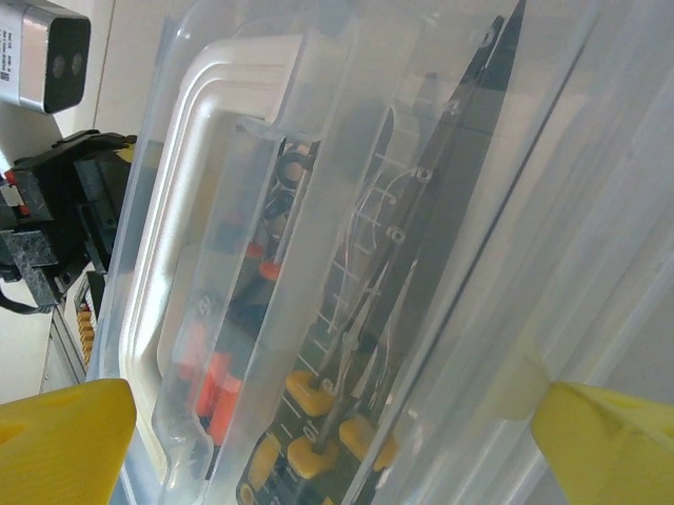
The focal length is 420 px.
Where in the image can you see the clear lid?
(348,210)

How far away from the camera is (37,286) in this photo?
0.651 feet

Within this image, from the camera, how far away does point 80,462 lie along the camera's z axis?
3.01 inches

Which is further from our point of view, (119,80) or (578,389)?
(119,80)

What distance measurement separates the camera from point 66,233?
0.670 ft

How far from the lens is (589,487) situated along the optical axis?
0.080m

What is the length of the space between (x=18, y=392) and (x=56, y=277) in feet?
2.315

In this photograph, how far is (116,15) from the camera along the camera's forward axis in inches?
21.12

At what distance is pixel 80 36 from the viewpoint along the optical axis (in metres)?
0.199

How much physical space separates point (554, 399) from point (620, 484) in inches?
0.86

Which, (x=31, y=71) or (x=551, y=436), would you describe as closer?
(x=551, y=436)

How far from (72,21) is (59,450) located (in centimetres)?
19.9

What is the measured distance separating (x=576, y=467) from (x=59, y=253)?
0.725 feet

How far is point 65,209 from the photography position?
0.204 metres

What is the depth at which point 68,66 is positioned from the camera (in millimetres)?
197

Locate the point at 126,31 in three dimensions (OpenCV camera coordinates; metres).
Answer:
(-0.259, -0.276, 0.510)

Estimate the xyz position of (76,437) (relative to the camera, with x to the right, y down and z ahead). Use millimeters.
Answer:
(-47, 34, 75)

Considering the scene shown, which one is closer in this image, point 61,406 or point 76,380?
point 61,406
